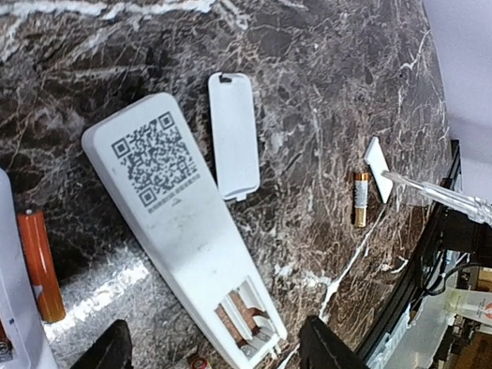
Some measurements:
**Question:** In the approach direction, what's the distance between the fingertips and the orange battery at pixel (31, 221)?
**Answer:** 19mm.

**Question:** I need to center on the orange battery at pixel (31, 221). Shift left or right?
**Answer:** Left.

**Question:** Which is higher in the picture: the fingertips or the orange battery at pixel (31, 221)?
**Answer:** The orange battery at pixel (31, 221).

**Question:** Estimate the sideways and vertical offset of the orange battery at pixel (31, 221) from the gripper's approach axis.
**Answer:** 64mm left, 29mm up.

